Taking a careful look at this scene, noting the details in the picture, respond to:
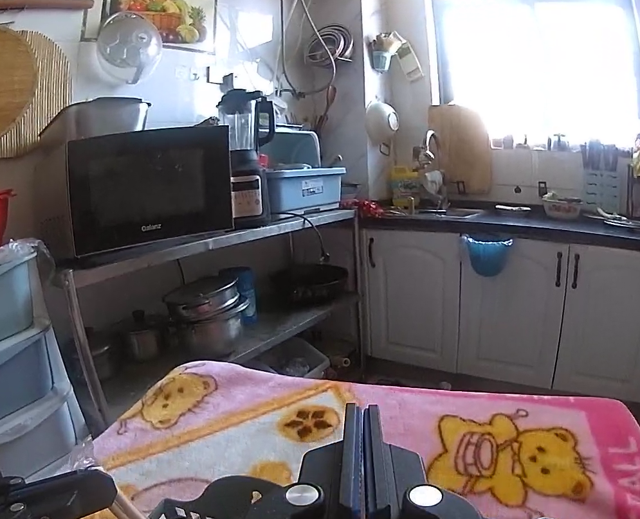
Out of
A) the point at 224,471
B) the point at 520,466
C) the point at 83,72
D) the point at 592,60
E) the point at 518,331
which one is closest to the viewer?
the point at 520,466

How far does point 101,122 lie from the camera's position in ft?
2.526

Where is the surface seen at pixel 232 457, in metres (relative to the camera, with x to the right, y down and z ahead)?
(-0.121, 0.254, 0.463)

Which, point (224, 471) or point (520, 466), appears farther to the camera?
point (224, 471)

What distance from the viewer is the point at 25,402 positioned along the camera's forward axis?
25.66 inches

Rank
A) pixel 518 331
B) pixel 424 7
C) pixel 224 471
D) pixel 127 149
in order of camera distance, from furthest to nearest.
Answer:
pixel 424 7, pixel 518 331, pixel 127 149, pixel 224 471

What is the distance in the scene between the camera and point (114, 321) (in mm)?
1152

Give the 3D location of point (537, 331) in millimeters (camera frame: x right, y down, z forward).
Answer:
(809, 251, 1297)

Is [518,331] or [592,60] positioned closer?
[518,331]

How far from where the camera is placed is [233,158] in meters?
1.159

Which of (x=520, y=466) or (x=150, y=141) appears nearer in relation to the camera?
(x=520, y=466)

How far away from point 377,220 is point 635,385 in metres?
1.242

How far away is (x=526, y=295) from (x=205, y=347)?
111.0 centimetres

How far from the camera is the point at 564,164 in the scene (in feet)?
5.239

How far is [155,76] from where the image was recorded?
122.2 cm

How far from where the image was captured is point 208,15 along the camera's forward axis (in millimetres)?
1359

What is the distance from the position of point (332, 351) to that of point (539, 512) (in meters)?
1.327

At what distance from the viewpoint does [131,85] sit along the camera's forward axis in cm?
114.1

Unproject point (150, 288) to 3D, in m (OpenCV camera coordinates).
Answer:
(-0.586, 0.082, 1.277)

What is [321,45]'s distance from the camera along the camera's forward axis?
1716 millimetres

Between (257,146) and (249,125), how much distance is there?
7.3 cm

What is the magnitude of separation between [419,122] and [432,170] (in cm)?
37.9

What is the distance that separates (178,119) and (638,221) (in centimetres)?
186.3
